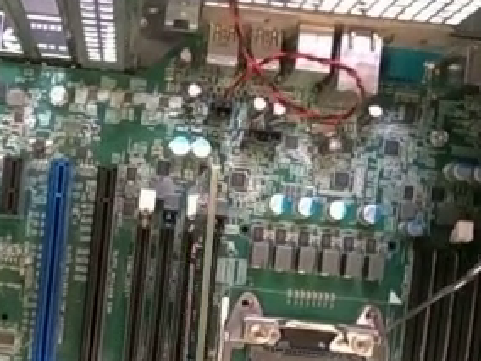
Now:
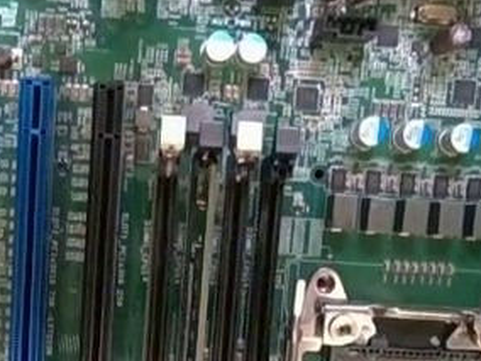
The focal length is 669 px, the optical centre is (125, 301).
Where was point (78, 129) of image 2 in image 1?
[86, 194]
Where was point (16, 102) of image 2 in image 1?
[46, 175]
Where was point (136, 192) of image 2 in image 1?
[123, 237]
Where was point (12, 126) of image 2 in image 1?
[43, 190]
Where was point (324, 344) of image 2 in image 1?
[246, 344]
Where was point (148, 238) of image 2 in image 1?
[129, 267]
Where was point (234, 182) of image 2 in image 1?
[187, 233]
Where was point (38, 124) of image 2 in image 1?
[61, 190]
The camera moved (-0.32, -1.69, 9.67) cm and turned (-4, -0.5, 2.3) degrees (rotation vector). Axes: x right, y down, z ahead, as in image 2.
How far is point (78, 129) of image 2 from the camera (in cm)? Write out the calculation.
Same point in image 1: (86, 194)
Lens distortion: small
With the camera's turn undone = (86, 194) rotated by (4, 0.5, -2.3) degrees = (86, 147)
Disparity in y = 147 - 129 = 18 px
Pixels from centre = 147 - 301 = -154 px
Depth = (focal length * move down - pixels from centre * move ahead) / disparity = (669 * (-1.69) - (-154) * 9.67) / 18 = (-1130.61 - (-1489.18)) / 18 = 358.57 / 18 = 19.9 cm
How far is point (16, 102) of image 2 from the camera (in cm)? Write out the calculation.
Same point in image 1: (46, 175)
Lens distortion: small
With the camera's turn undone = (46, 175) rotated by (4, 0.5, -2.3) degrees = (45, 129)
Disparity in x = 45 - 16 = 29 px
Pixels from centre = 45 - 125 = -80 px
Depth = (focal length * move right - pixels from centre * move ahead) / disparity = (669 * (-0.32) - (-80) * 9.67) / 29 = (-214.08 - (-773.6)) / 29 = 559.52 / 29 = 19.3 cm
